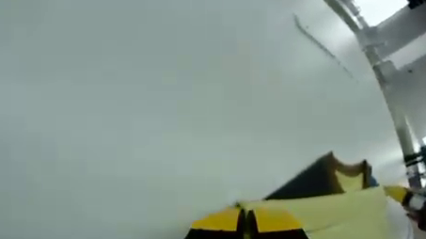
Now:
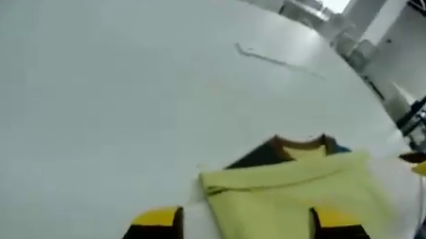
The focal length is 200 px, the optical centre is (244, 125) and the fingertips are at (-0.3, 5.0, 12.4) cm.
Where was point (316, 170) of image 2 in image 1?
[355, 206]
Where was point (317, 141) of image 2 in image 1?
[358, 167]
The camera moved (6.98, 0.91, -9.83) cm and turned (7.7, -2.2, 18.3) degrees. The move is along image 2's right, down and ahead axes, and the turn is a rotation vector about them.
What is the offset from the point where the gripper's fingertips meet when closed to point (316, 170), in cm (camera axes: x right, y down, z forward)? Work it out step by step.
Same point in image 1: (355, 206)
Lens distortion: too large to triangulate
Estimated depth ≈ 29.6 cm
Right of the camera ≈ 11.3 cm
Down from the camera ≈ 7.2 cm
Offset = (right, down, depth) − fingertips = (11.3, 7.2, 29.6) − (-0.3, 5.0, 12.4) = (11.6, 2.2, 17.2) cm
Would the fingertips close on that exact spot? no
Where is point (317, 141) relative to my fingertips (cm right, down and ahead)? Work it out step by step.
Same point in image 1: (358, 167)
Lens distortion: too large to triangulate
Estimated depth ≈ 35.5 cm
Right of the camera ≈ 13.5 cm
Down from the camera ≈ 3.1 cm
Offset = (right, down, depth) − fingertips = (13.5, 3.1, 35.5) − (-0.3, 5.0, 12.4) = (13.8, -1.9, 23.1) cm
Would the fingertips close on that exact spot? no
